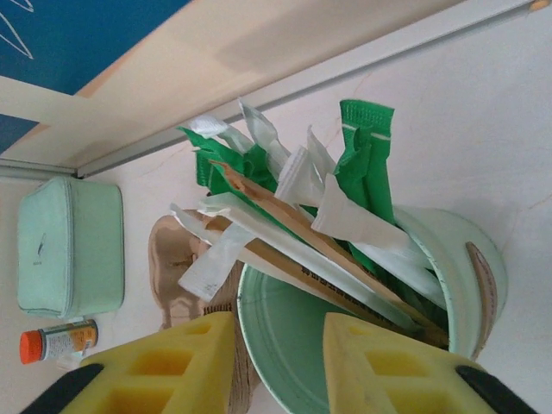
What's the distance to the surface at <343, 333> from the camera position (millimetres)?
The depth is 77 millimetres.

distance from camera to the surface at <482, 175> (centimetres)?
24.6 centimetres, roughly.

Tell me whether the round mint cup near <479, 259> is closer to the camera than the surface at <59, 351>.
yes

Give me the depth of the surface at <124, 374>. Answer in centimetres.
It's about 6.1 centimetres away.

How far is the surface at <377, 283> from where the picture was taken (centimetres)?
Roughly 12.7 centimetres.

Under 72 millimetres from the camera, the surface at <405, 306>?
no

